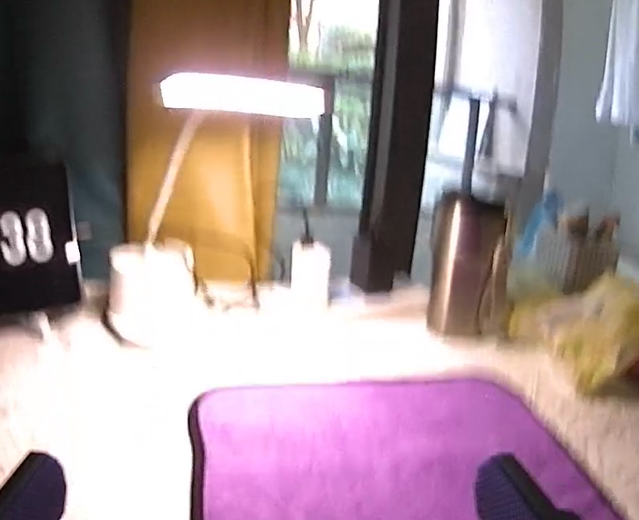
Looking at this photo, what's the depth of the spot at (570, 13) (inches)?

81.2 in

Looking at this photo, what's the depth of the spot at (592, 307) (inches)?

17.7 in

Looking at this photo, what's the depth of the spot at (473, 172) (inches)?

97.0 in

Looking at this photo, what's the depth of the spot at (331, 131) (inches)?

90.6 in

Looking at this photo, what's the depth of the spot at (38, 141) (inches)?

19.2 in

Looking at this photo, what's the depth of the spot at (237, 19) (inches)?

18.5 in

